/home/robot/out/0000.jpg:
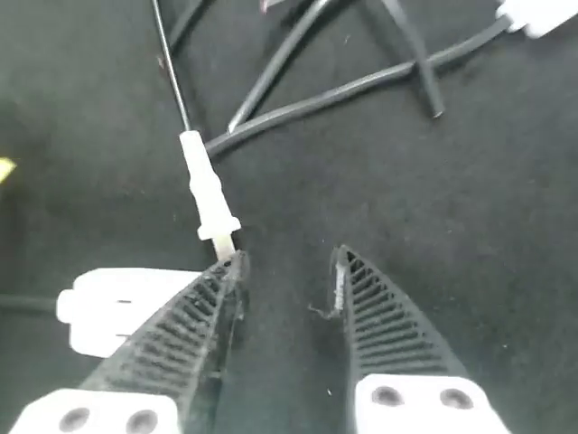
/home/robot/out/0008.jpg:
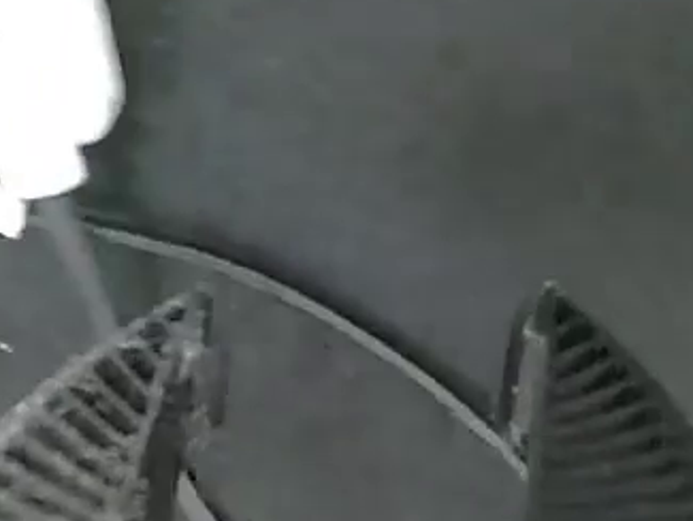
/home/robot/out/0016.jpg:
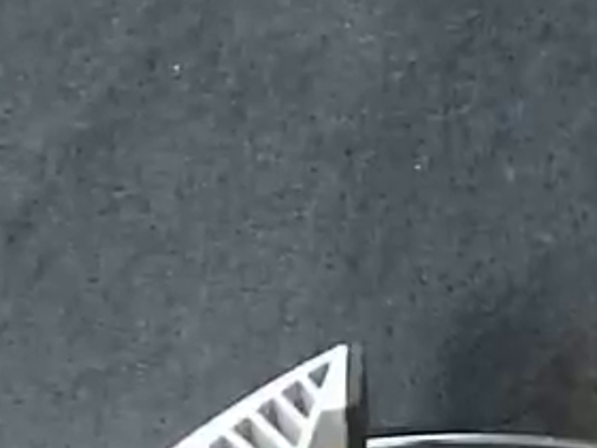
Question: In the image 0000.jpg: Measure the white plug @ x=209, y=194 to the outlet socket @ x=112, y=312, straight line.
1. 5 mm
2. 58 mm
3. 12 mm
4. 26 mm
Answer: 2

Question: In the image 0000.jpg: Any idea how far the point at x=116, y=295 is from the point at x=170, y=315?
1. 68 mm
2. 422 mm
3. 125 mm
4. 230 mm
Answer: 1

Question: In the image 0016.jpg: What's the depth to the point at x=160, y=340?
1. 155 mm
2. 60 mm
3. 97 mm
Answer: 1

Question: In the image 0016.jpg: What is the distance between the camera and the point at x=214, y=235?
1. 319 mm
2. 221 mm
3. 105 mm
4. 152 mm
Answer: 4

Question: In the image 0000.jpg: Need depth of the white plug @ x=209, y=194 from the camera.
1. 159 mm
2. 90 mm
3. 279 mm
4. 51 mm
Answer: 1

